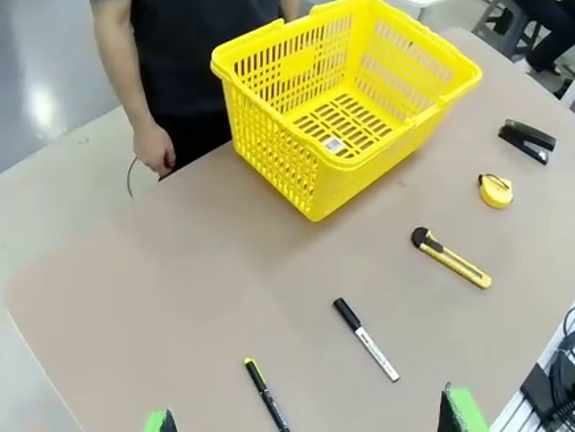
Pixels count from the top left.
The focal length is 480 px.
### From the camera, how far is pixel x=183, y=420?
roughly 53.1 centimeters

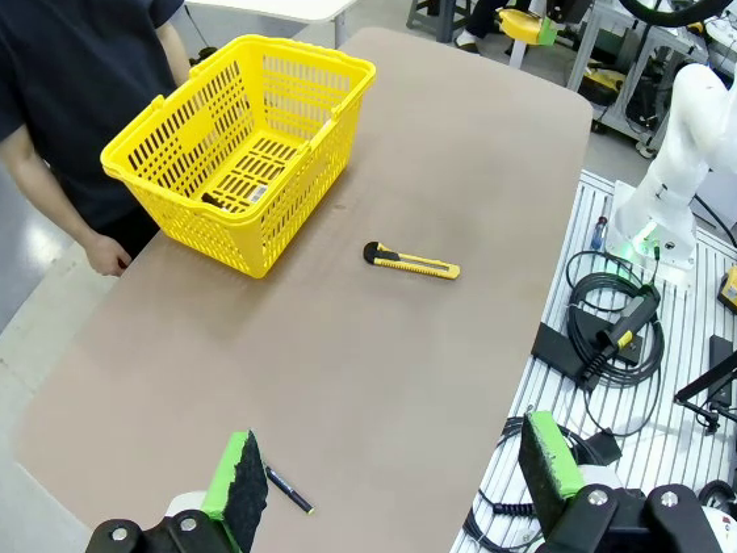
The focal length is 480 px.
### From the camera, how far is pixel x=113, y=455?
roughly 52.9 centimeters

